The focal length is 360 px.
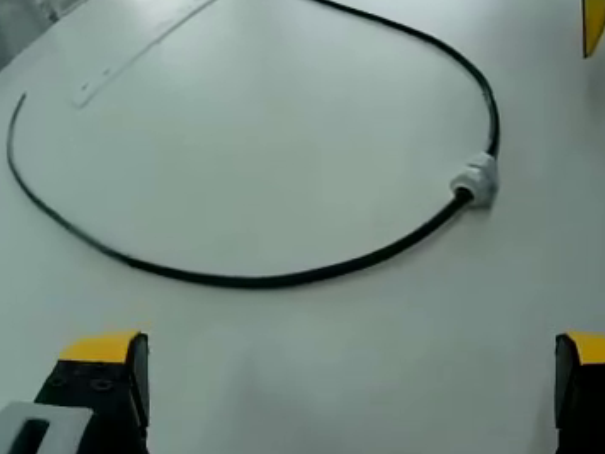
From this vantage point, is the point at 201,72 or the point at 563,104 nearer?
the point at 563,104

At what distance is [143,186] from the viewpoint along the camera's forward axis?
254mm

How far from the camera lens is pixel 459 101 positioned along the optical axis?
238mm

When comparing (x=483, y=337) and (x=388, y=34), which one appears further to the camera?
(x=388, y=34)

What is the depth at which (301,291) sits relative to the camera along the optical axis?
0.615 feet

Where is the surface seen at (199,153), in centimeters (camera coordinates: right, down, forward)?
(-7.8, -5.3, 26.0)

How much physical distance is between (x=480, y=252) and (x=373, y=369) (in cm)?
8.4

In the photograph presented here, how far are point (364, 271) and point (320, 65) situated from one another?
0.642 ft

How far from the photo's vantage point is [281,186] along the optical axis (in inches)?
8.93

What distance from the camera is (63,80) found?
414 mm

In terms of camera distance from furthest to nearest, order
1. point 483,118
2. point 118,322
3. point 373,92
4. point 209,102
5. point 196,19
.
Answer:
point 196,19, point 209,102, point 373,92, point 483,118, point 118,322

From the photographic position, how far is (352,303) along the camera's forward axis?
0.583ft

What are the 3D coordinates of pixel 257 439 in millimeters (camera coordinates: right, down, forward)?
(-24, 102, 151)

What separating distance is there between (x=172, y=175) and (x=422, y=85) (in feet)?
0.667

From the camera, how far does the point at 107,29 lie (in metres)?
0.491

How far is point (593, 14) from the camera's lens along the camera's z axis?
16.3 centimetres

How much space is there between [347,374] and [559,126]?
8.76 inches

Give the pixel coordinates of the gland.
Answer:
(474,181)
